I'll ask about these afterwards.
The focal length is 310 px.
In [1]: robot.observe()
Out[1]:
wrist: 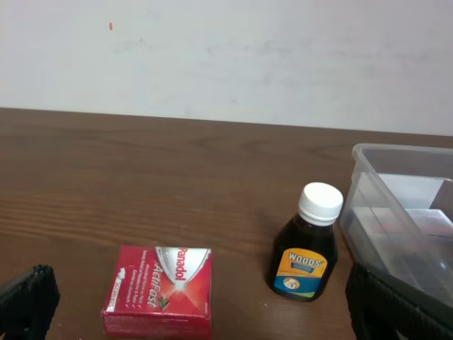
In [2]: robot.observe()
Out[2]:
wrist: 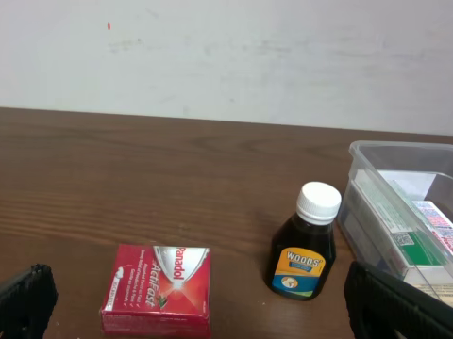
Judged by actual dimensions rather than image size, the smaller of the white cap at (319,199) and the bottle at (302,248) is the white cap.
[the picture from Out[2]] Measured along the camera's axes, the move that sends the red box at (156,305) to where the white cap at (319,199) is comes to 4.9 inches right, 3.3 inches up and 0.4 inches back.
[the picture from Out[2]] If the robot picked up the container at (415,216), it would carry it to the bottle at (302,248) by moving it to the left in the frame.
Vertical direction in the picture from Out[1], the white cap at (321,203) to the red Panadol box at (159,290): down.
